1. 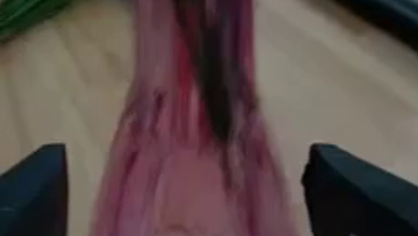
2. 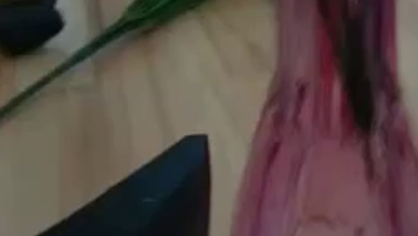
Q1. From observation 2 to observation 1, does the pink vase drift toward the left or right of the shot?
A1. Left

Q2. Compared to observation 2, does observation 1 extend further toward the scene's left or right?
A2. Right

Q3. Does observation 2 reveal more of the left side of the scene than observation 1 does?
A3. Yes

